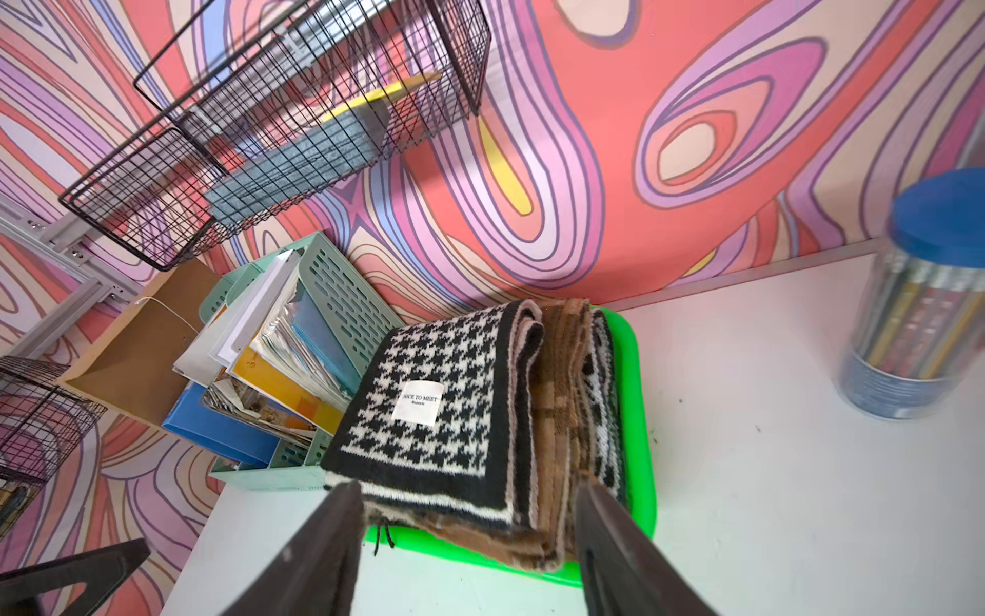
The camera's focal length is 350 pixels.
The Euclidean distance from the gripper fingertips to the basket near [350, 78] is 40.9 cm.
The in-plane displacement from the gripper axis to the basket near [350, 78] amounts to 13.7 cm left and 12.7 cm up.
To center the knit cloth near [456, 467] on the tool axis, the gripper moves 1.8 cm left and 15.2 cm down.
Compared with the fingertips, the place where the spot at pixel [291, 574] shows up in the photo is lower.
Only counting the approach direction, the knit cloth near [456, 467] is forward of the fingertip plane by 14.0 cm.
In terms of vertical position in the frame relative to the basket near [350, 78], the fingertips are further down.
